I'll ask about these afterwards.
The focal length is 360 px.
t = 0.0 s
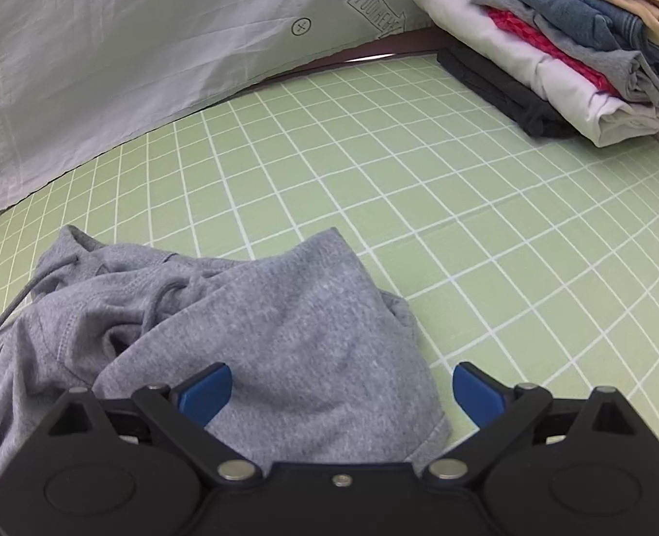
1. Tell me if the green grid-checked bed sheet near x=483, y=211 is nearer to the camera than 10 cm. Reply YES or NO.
NO
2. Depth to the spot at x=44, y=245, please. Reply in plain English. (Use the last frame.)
From where the picture was taken, the spot at x=44, y=245 is about 29.5 cm away.
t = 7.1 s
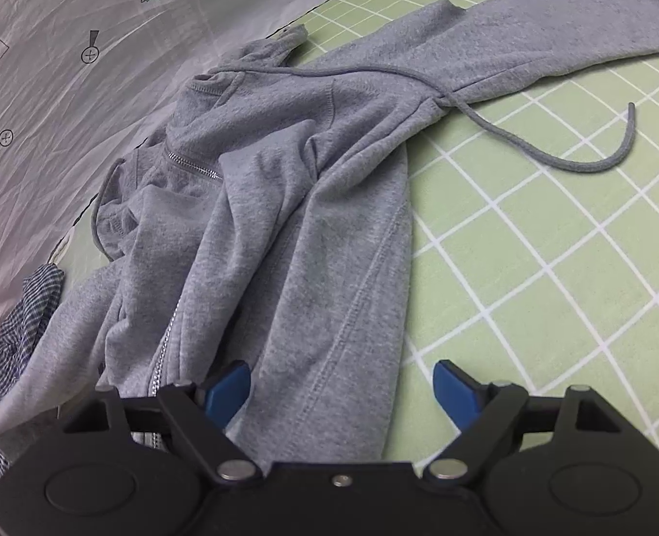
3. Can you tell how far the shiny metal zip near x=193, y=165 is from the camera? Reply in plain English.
Relative to the camera, the shiny metal zip near x=193, y=165 sits at a depth of 27.9 cm.
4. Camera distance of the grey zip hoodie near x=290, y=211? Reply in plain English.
In this image, the depth of the grey zip hoodie near x=290, y=211 is roughly 19.8 cm.
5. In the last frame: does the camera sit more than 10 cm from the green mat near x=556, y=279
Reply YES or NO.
YES
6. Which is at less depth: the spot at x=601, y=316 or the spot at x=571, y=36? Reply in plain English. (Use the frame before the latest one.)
Looking at the spot at x=601, y=316 and the spot at x=571, y=36, what sits nearer the lens is the spot at x=601, y=316.
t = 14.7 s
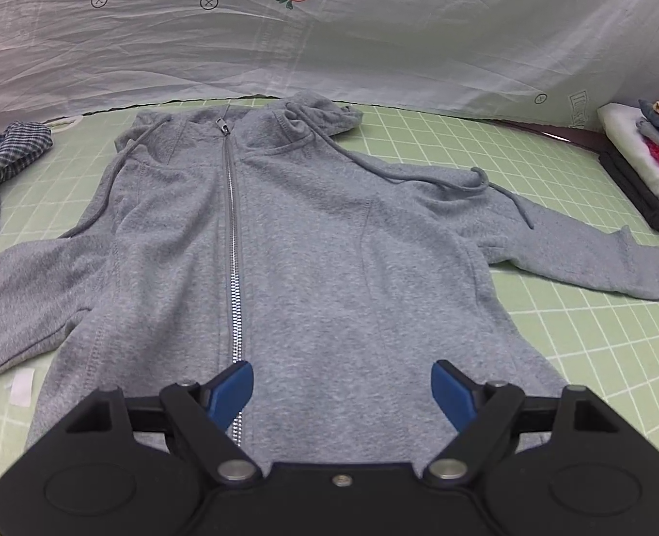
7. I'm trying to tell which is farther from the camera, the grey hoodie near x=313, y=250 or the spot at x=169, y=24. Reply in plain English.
Between the spot at x=169, y=24 and the grey hoodie near x=313, y=250, the one that lies farther from the camera is the spot at x=169, y=24.
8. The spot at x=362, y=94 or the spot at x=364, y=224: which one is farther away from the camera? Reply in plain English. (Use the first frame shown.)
Looking at the spot at x=362, y=94 and the spot at x=364, y=224, the one further back is the spot at x=362, y=94.
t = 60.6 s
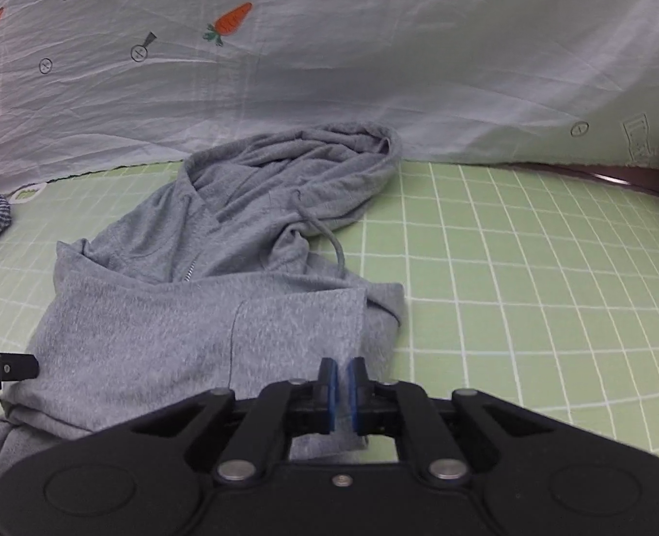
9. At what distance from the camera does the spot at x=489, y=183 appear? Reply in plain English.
The distance from the camera to the spot at x=489, y=183 is 38.9 cm.
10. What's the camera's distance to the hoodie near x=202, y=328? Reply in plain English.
The image puts the hoodie near x=202, y=328 at a depth of 21.9 cm.
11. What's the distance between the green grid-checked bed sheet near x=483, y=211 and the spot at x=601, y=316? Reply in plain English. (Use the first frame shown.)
A straight line from the green grid-checked bed sheet near x=483, y=211 to the spot at x=601, y=316 would be 12.5 cm long.
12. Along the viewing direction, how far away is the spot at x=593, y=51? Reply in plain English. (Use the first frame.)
Along the camera's viewing axis, the spot at x=593, y=51 is 22.8 cm out.
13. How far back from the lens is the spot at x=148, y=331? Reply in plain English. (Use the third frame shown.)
Measured from the camera, the spot at x=148, y=331 is 17.2 cm away.
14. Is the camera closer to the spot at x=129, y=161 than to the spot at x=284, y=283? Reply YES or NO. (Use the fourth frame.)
NO
